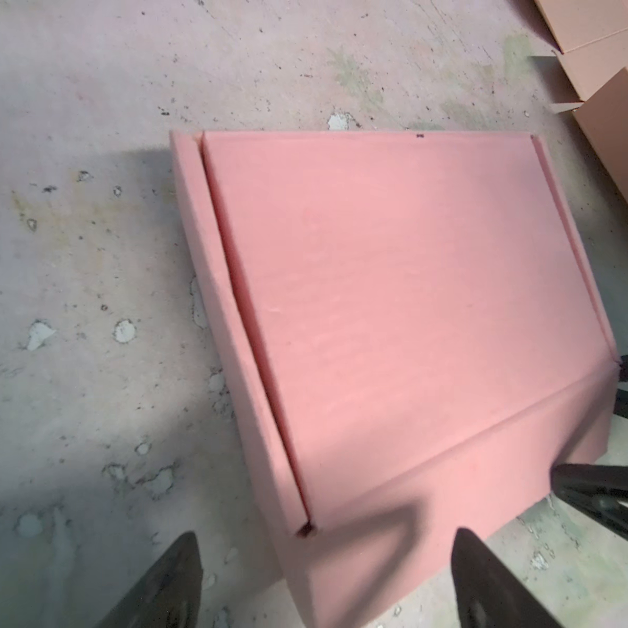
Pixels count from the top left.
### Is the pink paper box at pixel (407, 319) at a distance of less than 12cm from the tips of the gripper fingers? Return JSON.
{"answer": true}

